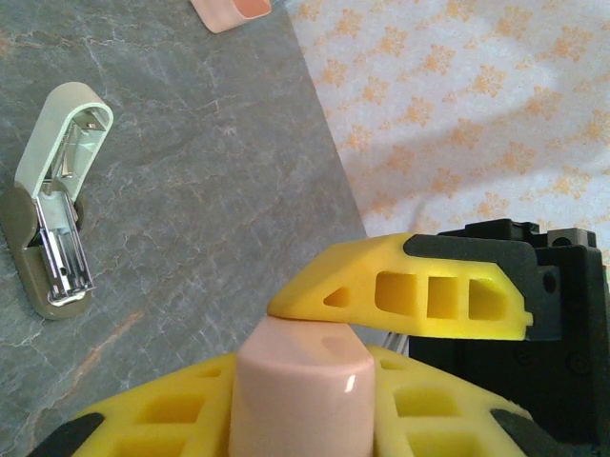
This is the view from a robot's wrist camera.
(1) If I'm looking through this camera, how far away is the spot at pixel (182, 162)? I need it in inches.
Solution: 12.2
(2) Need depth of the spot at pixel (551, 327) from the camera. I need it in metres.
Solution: 0.102
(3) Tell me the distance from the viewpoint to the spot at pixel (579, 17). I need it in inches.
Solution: 22.9
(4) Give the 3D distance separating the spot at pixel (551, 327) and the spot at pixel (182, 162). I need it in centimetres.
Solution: 27.8
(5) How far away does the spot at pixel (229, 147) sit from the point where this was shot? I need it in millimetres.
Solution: 380
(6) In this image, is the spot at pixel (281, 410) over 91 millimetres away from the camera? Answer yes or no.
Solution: No
